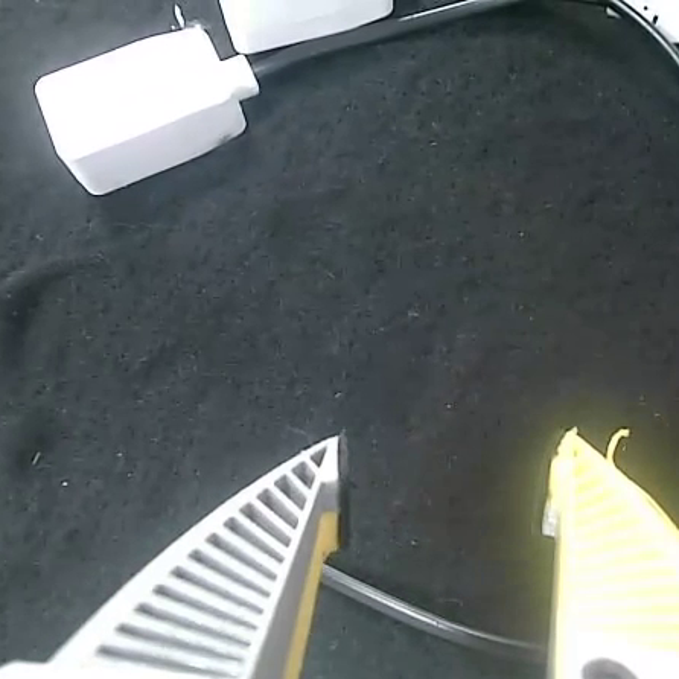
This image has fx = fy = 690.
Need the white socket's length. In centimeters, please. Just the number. 5.6
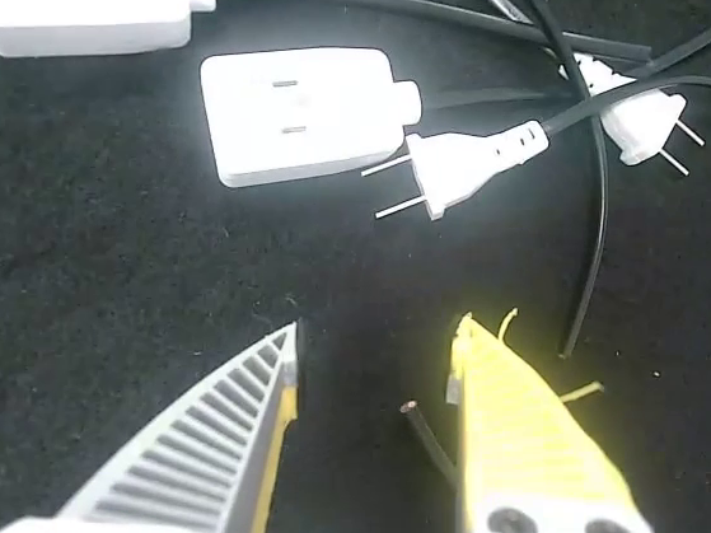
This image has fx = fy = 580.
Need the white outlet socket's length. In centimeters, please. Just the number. 5.6
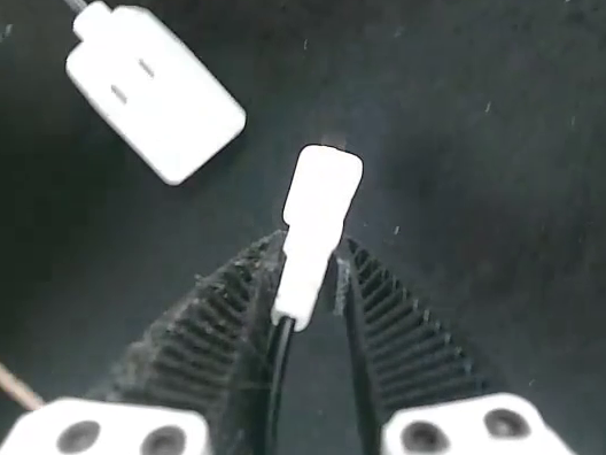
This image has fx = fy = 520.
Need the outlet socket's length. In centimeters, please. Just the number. 5.7
